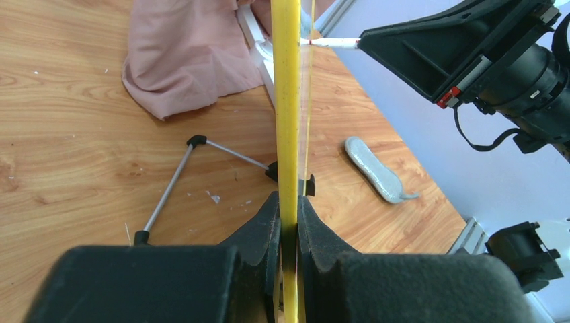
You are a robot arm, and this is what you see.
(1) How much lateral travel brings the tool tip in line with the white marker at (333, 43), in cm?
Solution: I'd say 3.6 centimetres right.
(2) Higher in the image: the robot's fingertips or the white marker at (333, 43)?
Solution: In the image, the white marker at (333, 43) appears higher than the robot's fingertips.
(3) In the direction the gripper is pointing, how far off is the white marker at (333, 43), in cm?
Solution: Approx. 16.4 centimetres.
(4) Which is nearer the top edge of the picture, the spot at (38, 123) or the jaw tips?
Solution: The spot at (38, 123) is closer to the top edge than the jaw tips.
